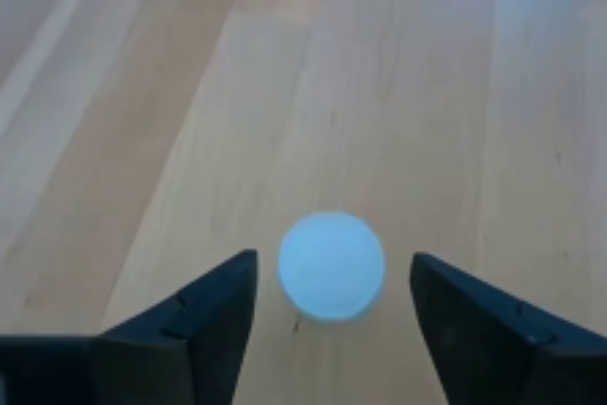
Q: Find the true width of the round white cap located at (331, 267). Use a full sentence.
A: To fit around the round white cap located at (331, 267), the fingers should spread 0.025 m.
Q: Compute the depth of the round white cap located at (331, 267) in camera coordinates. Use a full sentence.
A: The round white cap located at (331, 267) lies at roughly 0.084 m from the camera.
